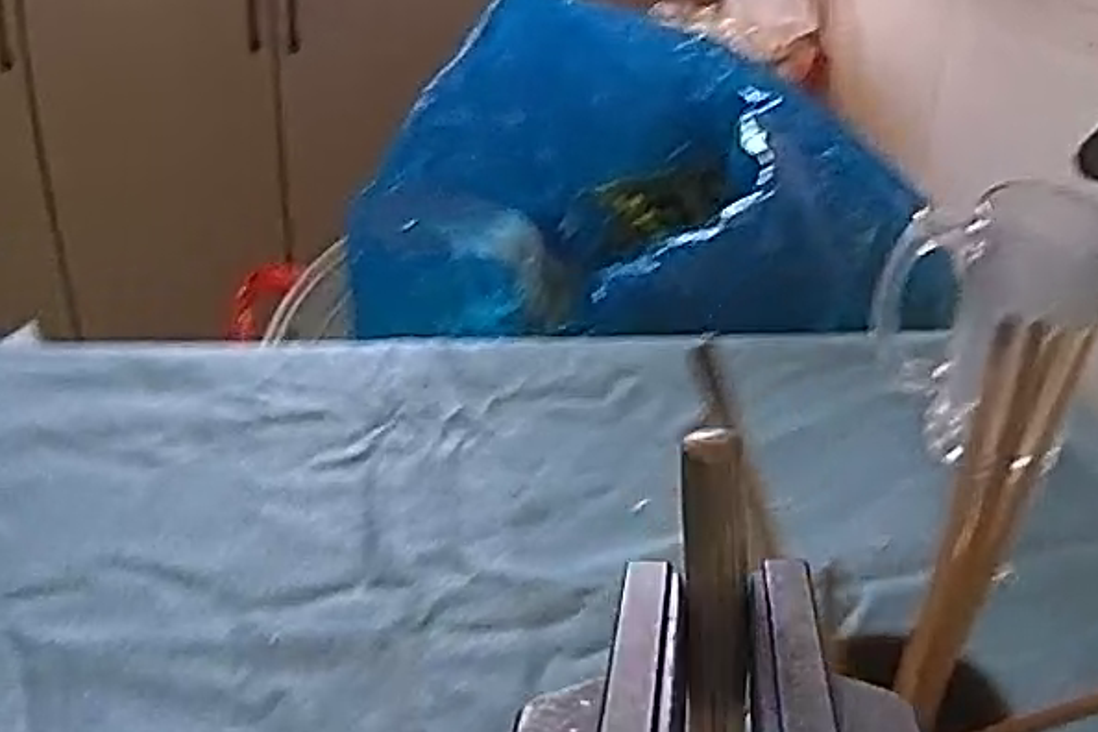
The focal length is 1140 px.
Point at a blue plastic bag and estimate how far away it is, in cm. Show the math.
Pixel: (599, 170)
Edge pixels: (383, 159), (873, 152)
Size in pixels = sqrt((873 - 383)^2 + (159 - 152)^2) = 490 px
Actual size: about 38.8 cm
Distance from the camera = focal length * actual size / size in pixels = 1140 * 38.8 / 490 = 90.3 cm
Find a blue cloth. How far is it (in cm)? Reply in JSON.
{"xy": [209, 620], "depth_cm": 46.3}
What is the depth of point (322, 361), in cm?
63.2
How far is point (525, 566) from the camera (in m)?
0.524
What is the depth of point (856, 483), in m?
0.605
